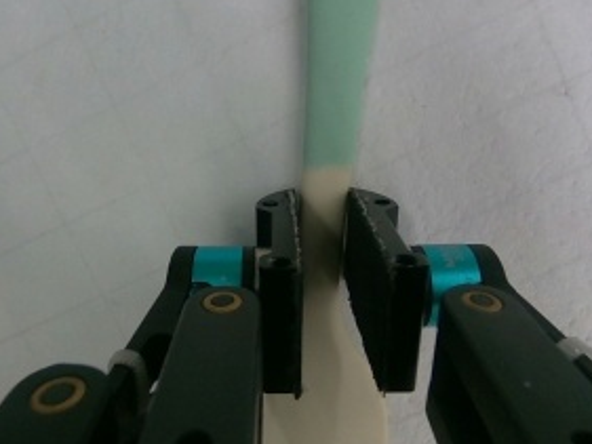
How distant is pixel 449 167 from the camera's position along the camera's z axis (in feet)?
0.344

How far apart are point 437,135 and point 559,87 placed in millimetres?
28

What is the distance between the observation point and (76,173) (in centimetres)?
10.6

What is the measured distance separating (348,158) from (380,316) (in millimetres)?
42

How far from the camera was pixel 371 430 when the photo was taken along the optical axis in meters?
0.104

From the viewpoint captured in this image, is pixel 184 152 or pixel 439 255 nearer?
pixel 439 255

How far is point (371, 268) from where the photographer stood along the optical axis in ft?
0.254

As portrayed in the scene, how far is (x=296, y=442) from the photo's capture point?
0.107m

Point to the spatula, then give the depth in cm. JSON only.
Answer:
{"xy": [342, 76], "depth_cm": 10.2}

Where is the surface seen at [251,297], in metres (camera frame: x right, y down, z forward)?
(-0.007, 0.011, 0.067)

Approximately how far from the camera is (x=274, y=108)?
0.338 feet

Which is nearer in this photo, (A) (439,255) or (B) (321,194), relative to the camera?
(A) (439,255)

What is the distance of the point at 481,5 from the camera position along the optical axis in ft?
0.328

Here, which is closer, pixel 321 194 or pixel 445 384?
pixel 445 384

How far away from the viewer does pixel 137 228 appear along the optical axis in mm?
107

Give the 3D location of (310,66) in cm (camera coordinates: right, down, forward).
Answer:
(0.3, -3.5, 10.2)

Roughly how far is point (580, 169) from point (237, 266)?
0.267ft

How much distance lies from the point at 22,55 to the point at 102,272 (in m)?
0.054
